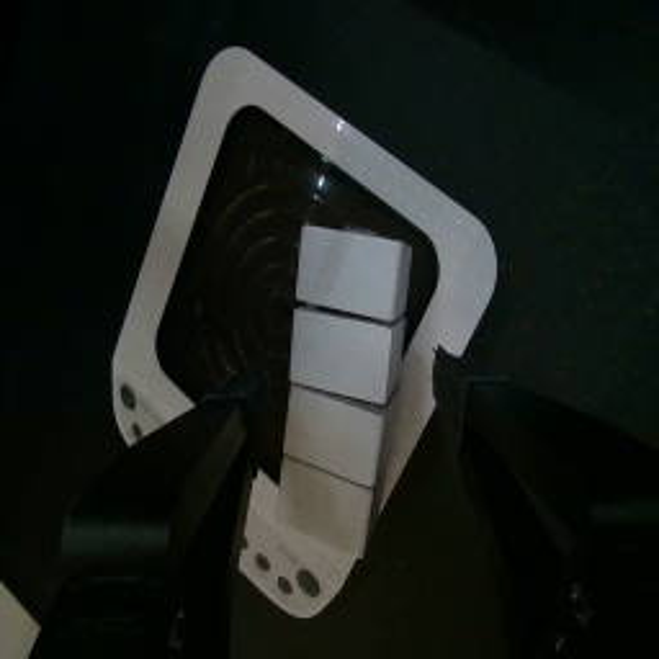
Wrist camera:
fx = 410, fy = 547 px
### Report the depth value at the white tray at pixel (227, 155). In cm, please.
20.9 centimetres

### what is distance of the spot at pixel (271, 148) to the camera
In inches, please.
7.9 inches

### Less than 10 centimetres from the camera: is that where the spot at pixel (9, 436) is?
no

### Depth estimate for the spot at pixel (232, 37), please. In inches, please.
8.3 inches

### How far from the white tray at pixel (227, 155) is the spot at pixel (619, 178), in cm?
17.9 centimetres

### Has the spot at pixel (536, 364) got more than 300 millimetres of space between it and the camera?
no

